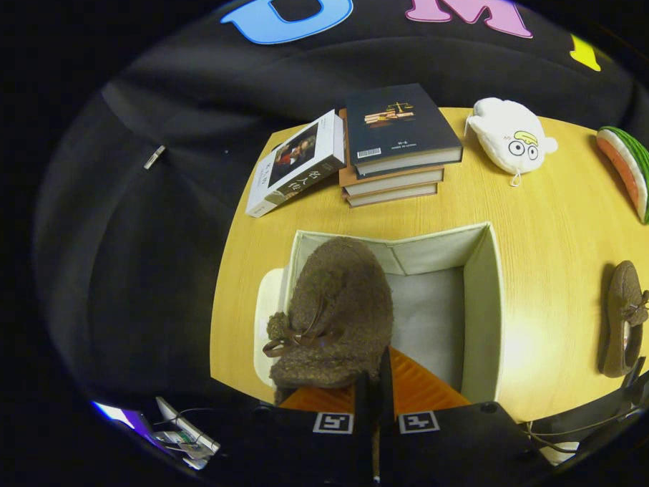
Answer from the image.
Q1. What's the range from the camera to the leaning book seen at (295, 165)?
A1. 435 millimeters

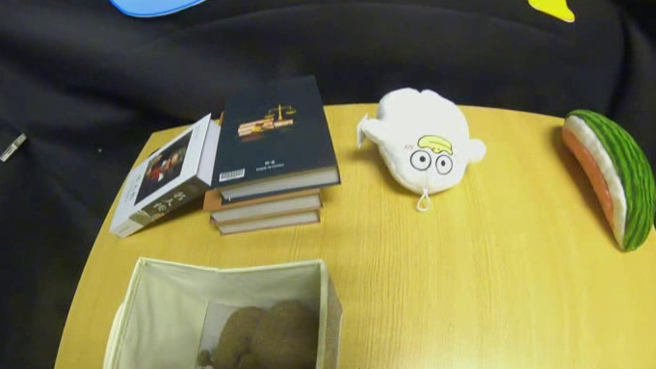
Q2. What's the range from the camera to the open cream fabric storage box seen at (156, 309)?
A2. 281 millimeters

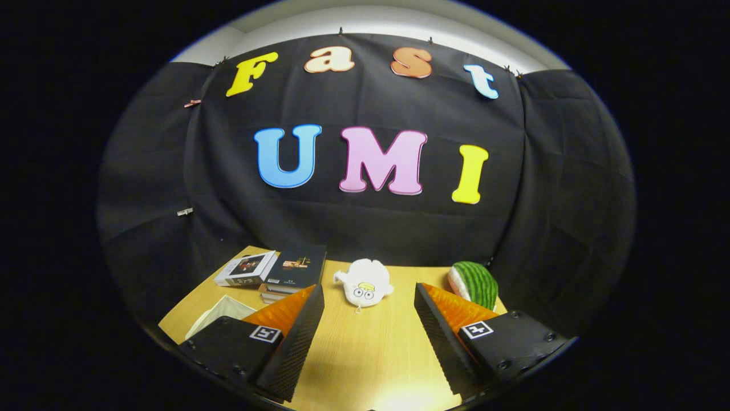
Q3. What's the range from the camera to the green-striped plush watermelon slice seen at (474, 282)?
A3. 479 millimeters

